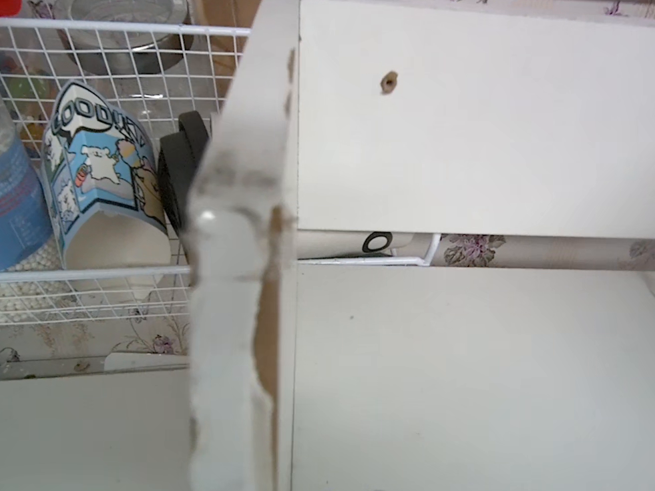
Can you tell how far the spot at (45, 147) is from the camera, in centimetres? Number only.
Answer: 21.9
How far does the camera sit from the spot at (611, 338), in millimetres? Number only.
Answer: 189
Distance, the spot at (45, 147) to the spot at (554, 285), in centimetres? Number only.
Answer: 25.1
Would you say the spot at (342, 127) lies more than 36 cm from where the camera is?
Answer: No
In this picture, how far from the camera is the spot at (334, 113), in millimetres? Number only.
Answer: 151
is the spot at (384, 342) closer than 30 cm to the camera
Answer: Yes
